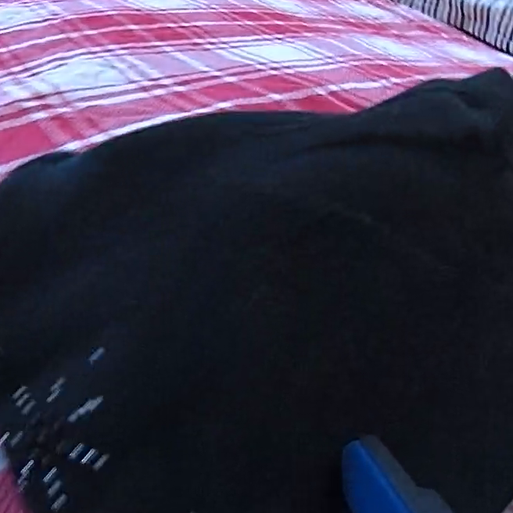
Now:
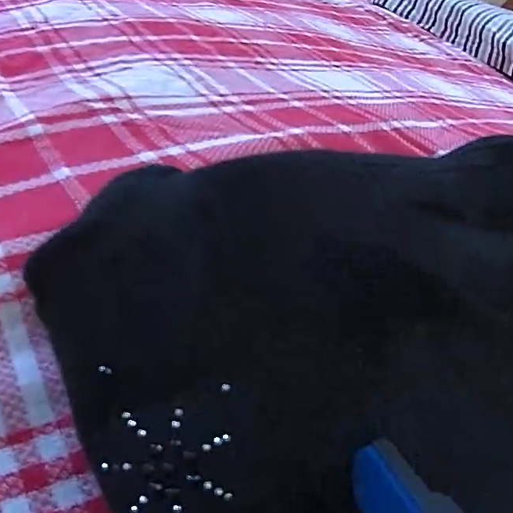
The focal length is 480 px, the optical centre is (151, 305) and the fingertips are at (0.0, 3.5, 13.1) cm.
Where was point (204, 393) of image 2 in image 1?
[83, 362]
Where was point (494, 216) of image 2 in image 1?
[419, 158]
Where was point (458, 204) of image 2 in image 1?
[378, 149]
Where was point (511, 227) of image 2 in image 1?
[439, 167]
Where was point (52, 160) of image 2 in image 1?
out of view
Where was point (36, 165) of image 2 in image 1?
out of view
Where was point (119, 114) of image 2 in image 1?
[49, 110]
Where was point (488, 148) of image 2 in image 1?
[417, 94]
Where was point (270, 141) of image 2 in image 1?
[191, 117]
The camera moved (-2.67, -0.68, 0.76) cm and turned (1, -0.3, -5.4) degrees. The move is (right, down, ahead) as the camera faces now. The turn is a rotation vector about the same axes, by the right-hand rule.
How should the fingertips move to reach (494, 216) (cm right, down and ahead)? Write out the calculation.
Same point in image 1: (419, 158)
Lens distortion: too large to triangulate
Estimated depth: about 15.0 cm
Right of the camera: about 13.4 cm
Down from the camera: about -3.5 cm
Offset = (right, down, depth) - fingertips = (13.4, -3.5, 15.0) - (0.0, 3.5, 13.1) = (13.4, -7.0, 1.9) cm
Between the fingers? no
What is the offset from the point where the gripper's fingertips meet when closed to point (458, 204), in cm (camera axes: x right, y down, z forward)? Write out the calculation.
Same point in image 1: (378, 149)
Lens distortion: too large to triangulate
Estimated depth: about 14.6 cm
Right of the camera: about 11.2 cm
Down from the camera: about -3.7 cm
Offset = (right, down, depth) - fingertips = (11.2, -3.7, 14.6) - (0.0, 3.5, 13.1) = (11.2, -7.2, 1.5) cm
Between the fingers? no
